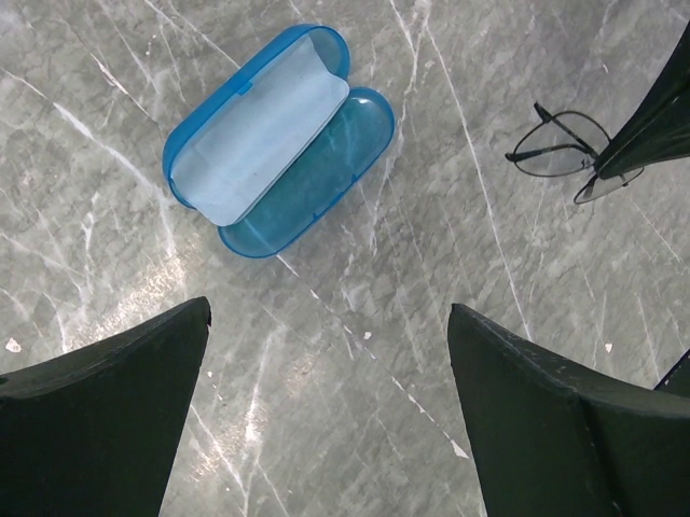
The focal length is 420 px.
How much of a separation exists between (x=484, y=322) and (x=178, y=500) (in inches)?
12.41

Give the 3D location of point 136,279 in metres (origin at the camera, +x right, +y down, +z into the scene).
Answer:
(-0.152, 0.013, 0.309)

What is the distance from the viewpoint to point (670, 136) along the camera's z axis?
0.821 ft

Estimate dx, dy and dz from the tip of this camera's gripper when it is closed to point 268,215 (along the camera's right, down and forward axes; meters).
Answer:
(-0.052, -0.053, 0.177)

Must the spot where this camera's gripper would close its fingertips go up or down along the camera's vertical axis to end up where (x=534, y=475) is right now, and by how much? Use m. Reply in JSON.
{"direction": "down", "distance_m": 0.024}

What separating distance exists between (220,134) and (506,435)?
0.872 ft

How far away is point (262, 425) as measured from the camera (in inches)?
13.24

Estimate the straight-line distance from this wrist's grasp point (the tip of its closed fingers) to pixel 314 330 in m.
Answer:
0.20

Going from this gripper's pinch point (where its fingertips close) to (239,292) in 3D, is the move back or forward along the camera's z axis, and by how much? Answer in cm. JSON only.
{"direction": "forward", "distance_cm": 17.7}

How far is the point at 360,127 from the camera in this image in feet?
1.11

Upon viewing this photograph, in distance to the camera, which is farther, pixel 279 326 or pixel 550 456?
pixel 279 326

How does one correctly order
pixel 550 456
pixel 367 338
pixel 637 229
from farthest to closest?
pixel 637 229 → pixel 367 338 → pixel 550 456

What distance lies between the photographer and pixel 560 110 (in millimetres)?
378

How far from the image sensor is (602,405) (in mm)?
63

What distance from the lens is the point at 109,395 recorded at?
8.7 cm

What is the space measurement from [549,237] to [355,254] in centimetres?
18.3

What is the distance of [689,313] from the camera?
1.396 ft

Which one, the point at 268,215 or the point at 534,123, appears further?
the point at 534,123

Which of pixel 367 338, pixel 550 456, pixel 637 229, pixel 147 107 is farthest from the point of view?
pixel 637 229

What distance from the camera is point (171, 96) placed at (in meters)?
0.31

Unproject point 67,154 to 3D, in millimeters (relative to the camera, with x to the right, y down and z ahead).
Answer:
(-194, -75, 294)

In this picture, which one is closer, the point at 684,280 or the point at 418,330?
the point at 418,330

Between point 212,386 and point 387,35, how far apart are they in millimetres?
312

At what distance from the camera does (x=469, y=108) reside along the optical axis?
0.36 m

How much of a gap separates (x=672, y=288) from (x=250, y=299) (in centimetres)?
41.2

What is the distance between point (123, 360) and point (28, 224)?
10.51 inches

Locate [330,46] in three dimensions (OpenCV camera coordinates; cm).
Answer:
(-1.0, -15.6, 30.5)
